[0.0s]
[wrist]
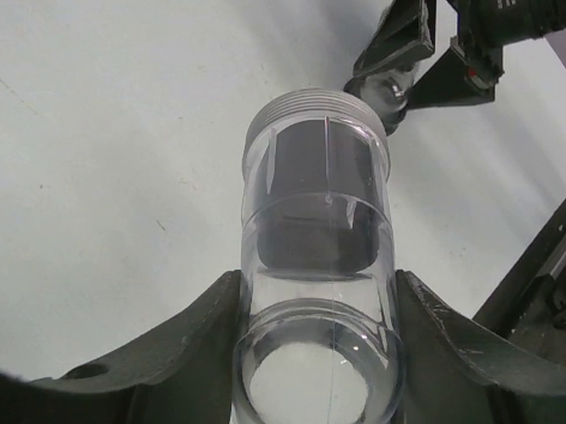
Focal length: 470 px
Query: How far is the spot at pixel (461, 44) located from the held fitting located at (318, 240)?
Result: 0.276 metres
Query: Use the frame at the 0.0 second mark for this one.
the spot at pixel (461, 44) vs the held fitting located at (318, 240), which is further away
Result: the spot at pixel (461, 44)
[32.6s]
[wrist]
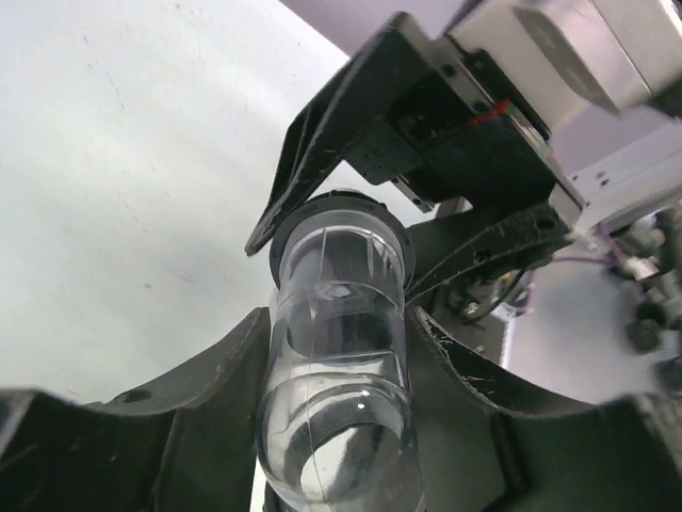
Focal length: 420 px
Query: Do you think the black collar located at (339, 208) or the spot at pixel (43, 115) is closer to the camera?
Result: the black collar located at (339, 208)
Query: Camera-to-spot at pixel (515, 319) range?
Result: 0.597 metres
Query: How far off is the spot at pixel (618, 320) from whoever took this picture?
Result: 0.721 metres
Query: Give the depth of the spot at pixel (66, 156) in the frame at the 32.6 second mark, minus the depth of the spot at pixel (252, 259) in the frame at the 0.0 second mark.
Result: 0.268 metres
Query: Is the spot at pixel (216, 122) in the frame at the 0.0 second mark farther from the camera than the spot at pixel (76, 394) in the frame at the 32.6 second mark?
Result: yep
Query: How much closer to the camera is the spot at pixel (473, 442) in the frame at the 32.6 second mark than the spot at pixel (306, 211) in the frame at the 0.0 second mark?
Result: 0.070 metres
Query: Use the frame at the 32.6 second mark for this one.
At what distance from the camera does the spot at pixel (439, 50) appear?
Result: 0.156 metres
